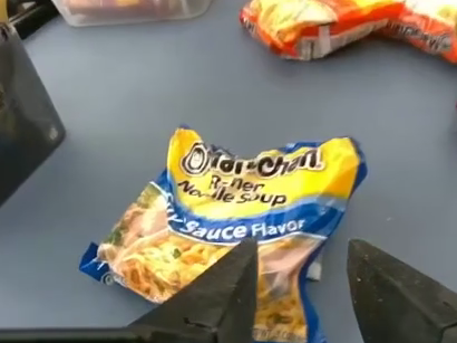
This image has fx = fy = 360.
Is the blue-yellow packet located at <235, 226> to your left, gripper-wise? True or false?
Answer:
true
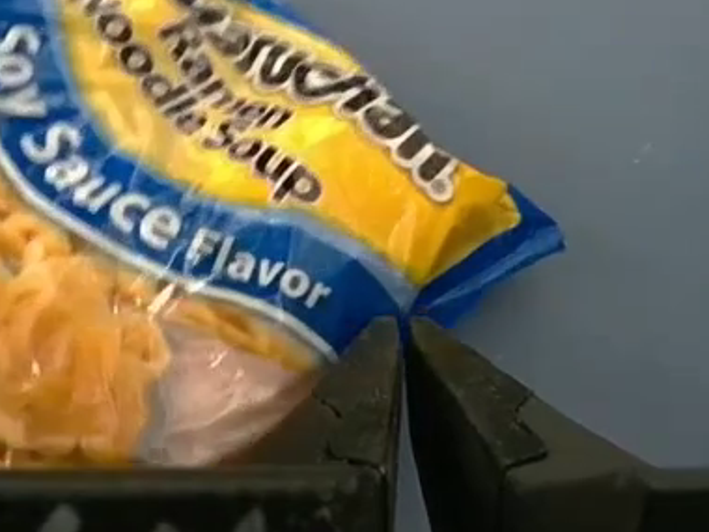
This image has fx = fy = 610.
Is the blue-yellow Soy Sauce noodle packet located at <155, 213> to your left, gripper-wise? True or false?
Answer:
true
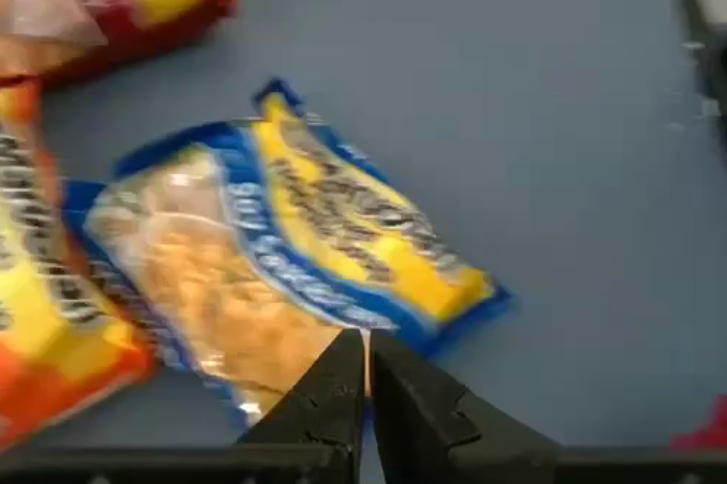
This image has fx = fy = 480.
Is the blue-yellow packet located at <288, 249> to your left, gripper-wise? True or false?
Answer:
true
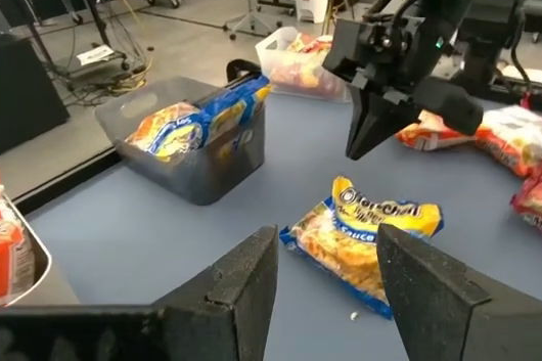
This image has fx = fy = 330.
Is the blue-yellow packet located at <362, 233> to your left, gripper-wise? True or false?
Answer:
false
